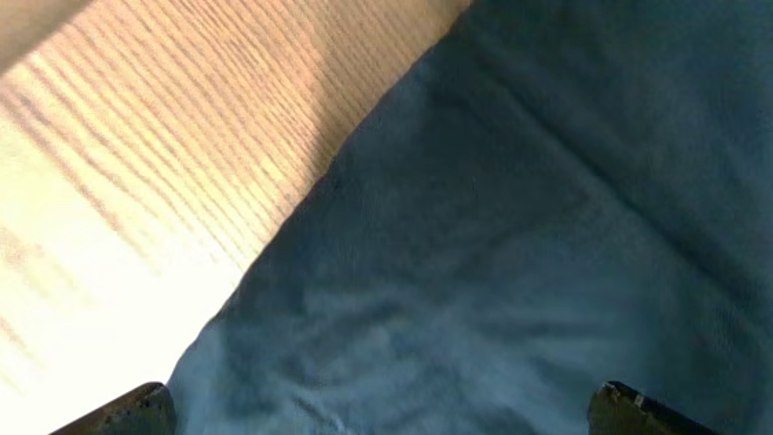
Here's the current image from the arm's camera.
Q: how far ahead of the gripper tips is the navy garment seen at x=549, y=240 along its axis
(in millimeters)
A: 84
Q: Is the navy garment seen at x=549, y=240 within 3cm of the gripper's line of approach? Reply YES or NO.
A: NO
